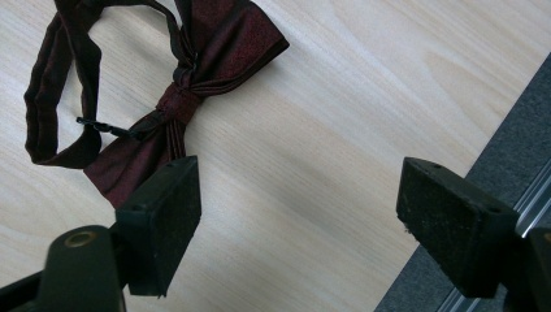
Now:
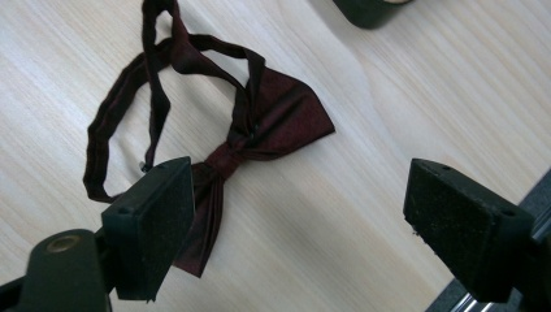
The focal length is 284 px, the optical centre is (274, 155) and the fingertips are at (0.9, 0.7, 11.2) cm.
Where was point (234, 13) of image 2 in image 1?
out of view
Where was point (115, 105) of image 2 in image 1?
[50, 69]
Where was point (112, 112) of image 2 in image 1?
[49, 76]
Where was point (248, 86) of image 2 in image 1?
[178, 11]
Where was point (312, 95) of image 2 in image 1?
[254, 9]
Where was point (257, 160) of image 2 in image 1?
[212, 95]
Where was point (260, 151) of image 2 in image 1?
[210, 83]
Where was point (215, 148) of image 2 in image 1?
[164, 92]
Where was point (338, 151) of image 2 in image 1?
[303, 71]
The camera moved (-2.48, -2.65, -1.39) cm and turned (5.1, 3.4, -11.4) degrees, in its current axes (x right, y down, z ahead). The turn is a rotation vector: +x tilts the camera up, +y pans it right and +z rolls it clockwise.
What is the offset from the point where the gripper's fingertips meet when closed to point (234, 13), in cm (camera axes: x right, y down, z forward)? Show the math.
Same point in image 1: out of view, so can't triangulate
Depth ≈ 17.1 cm
Right of the camera = (x - centre x) × depth / focal length = (234 - 274) × 17.1 / 284 = -2.4 cm
Down from the camera = (y - centre y) × depth / focal length = (13 - 155) × 17.1 / 284 = -8.6 cm
From the fingertips = (right, down, depth) - fingertips = (-2.4, -8.6, 17.1) - (0.9, 0.7, 11.2) = (-3.3, -9.3, 5.9) cm
Between the fingers? no
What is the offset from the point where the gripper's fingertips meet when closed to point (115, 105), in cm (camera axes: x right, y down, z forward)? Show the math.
Same point in image 1: (50, 69)
Lens distortion: small
Corrected for the turn = (50, 69) rotated by (-5.1, -3.4, 11.4) degrees = (49, 48)
Disparity in x = 49 - 115 = -66 px
Pixels from centre = 49 - 274 = -225 px
Depth = (focal length × move right - pixels from centre × move ahead) / disparity = (284 × (-2.48) - (-225) × (-1.39)) / (-66) = (-704.32 - 312.75) / (-66) = -1017.07 / (-66) = 15.4 cm
Right of the camera = (x - centre x) × depth / focal length = (115 - 274) × 15.4 / 284 = -8.6 cm
Down from the camera = (y - centre y) × depth / focal length = (105 - 155) × 15.4 / 284 = -2.7 cm
From the fingertips = (right, down, depth) - fingertips = (-8.6, -2.7, 15.4) - (0.9, 0.7, 11.2) = (-9.5, -3.4, 4.2) cm
Between the fingers? no
